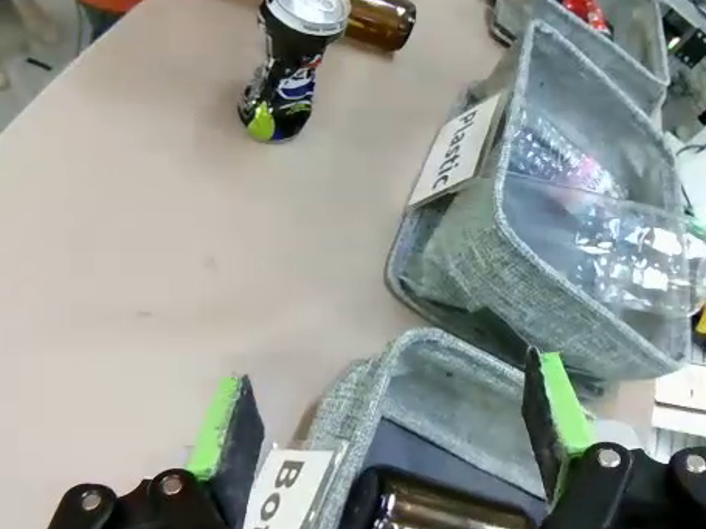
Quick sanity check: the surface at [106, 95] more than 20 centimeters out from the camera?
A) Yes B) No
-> A
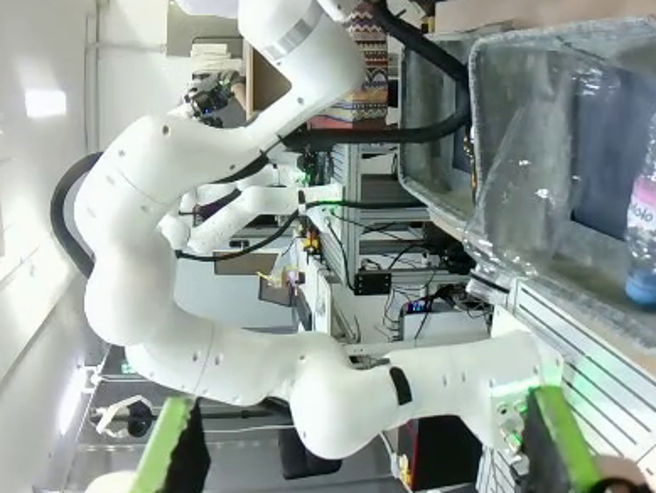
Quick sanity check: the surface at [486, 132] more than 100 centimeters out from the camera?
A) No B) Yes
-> A
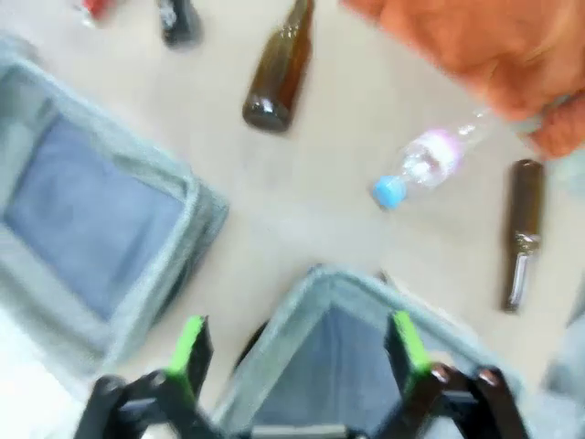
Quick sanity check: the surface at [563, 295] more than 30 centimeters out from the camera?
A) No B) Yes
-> B
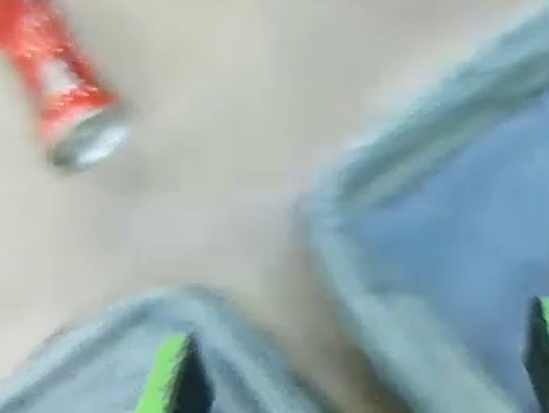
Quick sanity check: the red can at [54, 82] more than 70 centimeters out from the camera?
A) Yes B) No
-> B
